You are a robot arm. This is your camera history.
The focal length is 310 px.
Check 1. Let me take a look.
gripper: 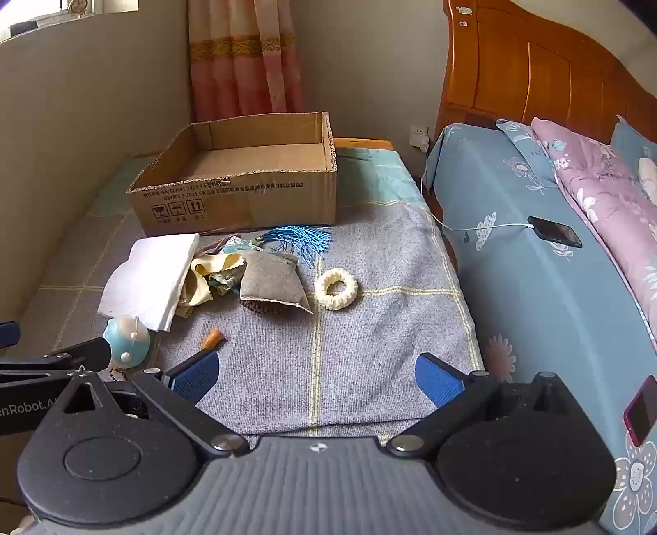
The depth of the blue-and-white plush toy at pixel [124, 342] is 21.9 cm.
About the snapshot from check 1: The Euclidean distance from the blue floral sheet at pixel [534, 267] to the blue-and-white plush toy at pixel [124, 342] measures 71.3 cm.
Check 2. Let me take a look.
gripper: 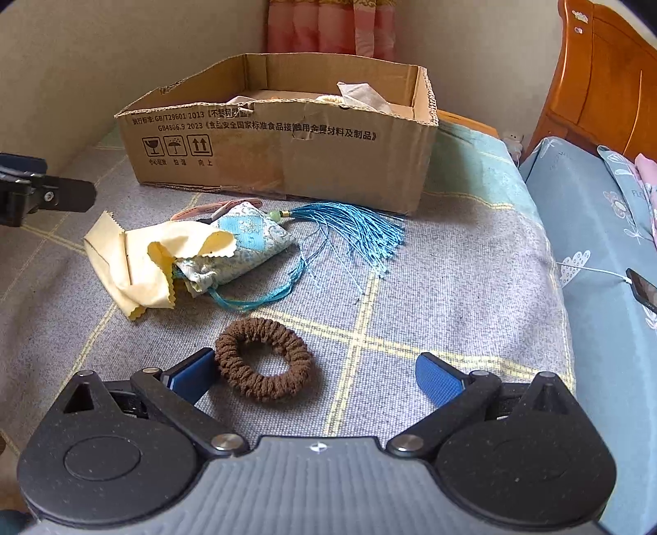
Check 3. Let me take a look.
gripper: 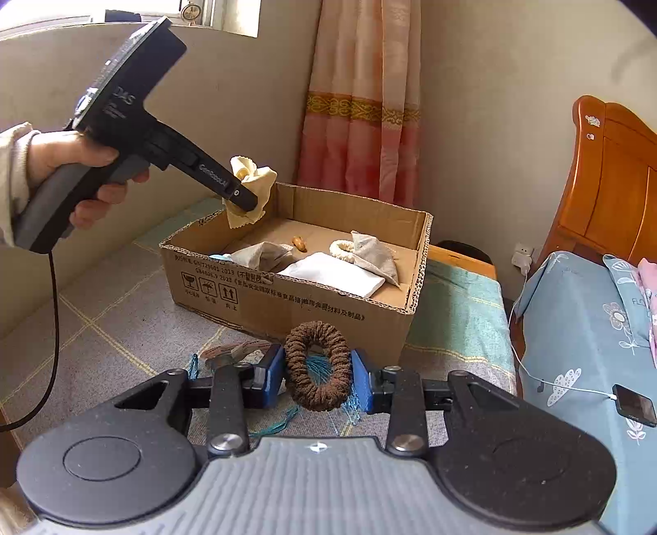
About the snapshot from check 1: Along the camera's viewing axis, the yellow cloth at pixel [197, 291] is 28.6 cm out.
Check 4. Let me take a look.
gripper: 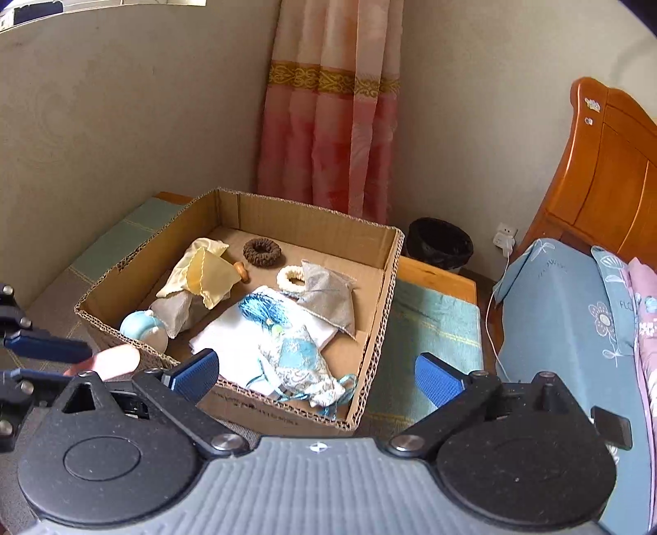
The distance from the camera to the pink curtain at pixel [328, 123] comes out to 70.0 cm.
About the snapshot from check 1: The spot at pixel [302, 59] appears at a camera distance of 103.1 cm.
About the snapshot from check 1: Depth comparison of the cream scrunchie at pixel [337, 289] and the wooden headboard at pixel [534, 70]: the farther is the wooden headboard.
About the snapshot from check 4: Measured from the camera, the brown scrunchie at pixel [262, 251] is 38.6 cm away.
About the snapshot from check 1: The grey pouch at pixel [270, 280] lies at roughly 27.4 cm from the camera.
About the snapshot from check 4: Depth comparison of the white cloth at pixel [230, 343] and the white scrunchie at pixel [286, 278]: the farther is the white scrunchie.
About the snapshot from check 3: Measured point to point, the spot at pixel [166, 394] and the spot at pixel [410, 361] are 25.4 cm apart.
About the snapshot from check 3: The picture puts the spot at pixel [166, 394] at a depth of 7.4 cm.
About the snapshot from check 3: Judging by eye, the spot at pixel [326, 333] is 14.5 cm from the camera.
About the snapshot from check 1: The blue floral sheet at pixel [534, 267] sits 54.2 cm from the camera.
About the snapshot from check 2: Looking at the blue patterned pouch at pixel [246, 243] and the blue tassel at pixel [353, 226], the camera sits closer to the blue patterned pouch.
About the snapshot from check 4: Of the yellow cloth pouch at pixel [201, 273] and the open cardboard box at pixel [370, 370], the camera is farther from the yellow cloth pouch.
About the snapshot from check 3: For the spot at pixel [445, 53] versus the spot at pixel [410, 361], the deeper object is the spot at pixel [445, 53].
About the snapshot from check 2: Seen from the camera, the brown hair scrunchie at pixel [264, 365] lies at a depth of 15.1 cm.
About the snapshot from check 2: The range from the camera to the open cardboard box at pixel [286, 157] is 19.9 cm.
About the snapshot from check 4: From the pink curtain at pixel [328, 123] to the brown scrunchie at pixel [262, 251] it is 48.8 cm.
